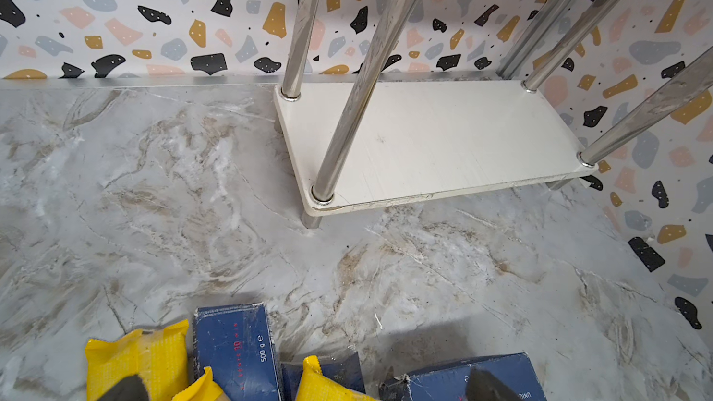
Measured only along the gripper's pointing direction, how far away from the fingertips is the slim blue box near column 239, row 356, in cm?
Around 15.1 cm to go.
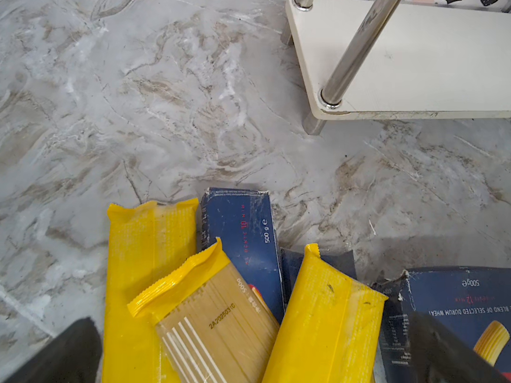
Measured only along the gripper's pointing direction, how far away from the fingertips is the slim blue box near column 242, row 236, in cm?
Around 18.3 cm to go.
